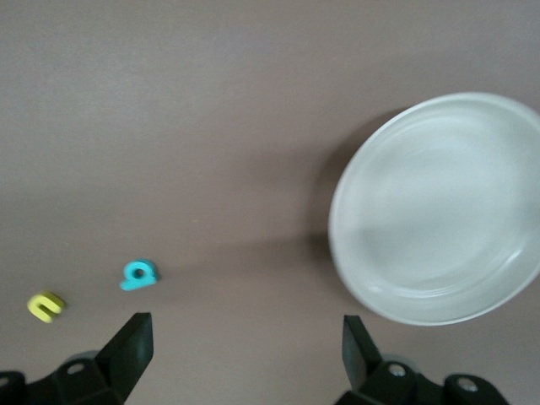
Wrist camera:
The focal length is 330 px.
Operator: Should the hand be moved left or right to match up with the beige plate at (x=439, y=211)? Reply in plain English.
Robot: It's right for the beige plate.
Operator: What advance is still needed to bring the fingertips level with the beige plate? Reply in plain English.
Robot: That'd be 4.9 inches.
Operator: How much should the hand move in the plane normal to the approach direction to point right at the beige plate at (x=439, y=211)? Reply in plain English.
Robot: It's 6.2 inches right and 1.5 inches up.
